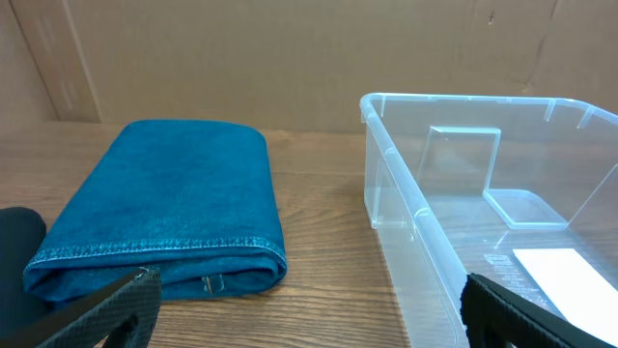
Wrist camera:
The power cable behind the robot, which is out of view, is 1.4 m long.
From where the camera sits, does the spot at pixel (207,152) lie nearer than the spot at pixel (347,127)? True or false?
True
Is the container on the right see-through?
Yes, the container on the right is see-through.
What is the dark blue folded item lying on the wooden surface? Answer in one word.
Cloth
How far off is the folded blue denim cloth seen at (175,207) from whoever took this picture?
30.2 cm
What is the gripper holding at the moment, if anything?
Nothing
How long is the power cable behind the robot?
The power cable behind the robot is 1.4 m long.
